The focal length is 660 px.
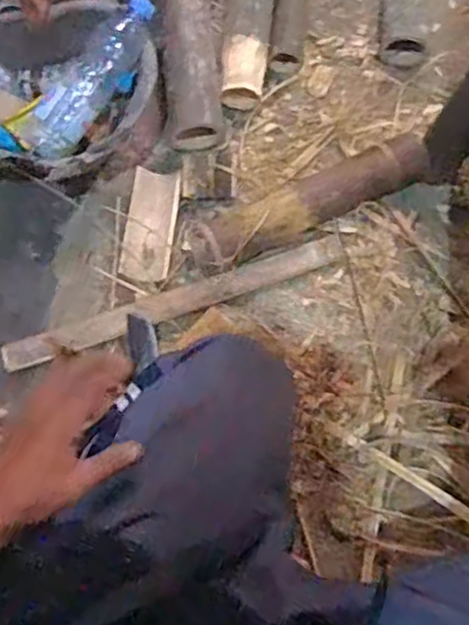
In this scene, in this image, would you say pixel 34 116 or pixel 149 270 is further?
pixel 149 270

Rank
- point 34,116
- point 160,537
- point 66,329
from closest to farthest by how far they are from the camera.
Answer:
point 160,537 → point 34,116 → point 66,329

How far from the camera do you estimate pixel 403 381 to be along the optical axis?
0.89m

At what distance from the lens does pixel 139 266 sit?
92.6 cm

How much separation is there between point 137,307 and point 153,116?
30.2 cm

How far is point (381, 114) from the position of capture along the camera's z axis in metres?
1.02

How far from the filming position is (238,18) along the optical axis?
99.2 centimetres

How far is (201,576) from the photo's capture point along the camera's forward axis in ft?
1.91

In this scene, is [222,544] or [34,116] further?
[34,116]

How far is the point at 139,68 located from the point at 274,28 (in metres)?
0.28

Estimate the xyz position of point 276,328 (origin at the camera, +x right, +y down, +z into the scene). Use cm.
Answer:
(5.5, 1.9, 91.2)

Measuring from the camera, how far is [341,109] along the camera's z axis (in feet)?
3.37

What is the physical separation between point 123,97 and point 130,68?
0.128 ft

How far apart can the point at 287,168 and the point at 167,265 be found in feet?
0.75

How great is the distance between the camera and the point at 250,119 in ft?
3.26

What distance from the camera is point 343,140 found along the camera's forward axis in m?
1.01

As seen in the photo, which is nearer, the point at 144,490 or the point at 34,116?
the point at 144,490

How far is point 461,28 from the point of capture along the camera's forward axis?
1.07m

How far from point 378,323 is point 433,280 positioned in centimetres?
9.9

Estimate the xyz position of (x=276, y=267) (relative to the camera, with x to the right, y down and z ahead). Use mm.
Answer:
(56, -65, 921)

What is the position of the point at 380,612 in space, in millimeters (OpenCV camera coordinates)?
(113, 235, 583)

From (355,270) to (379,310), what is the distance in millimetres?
62

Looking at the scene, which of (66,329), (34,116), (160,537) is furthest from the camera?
(66,329)
